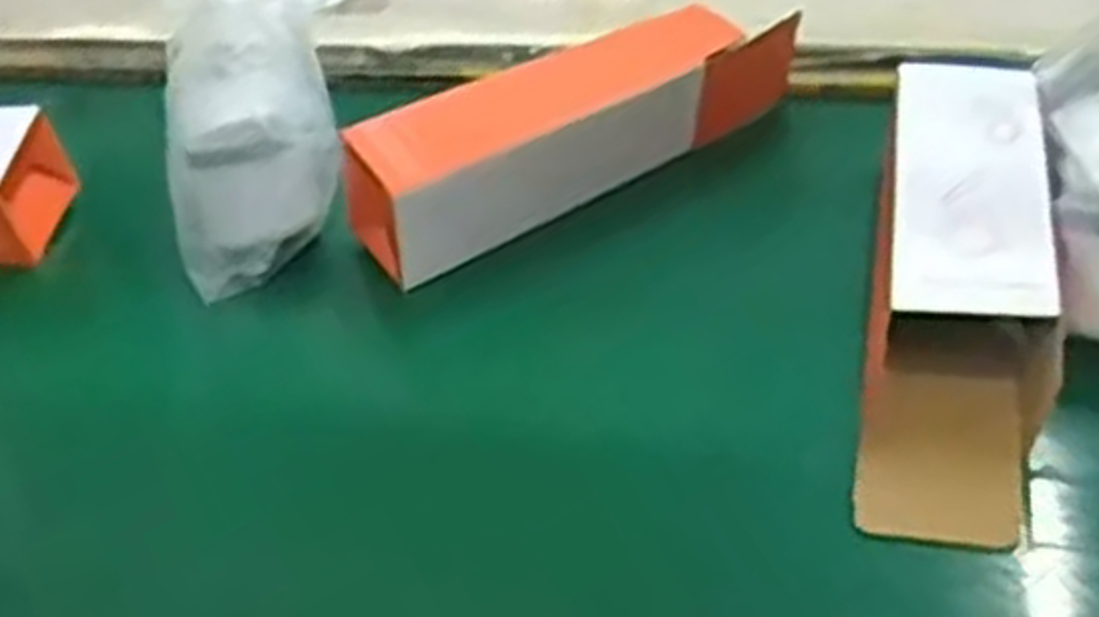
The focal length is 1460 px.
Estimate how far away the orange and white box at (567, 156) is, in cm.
72.4
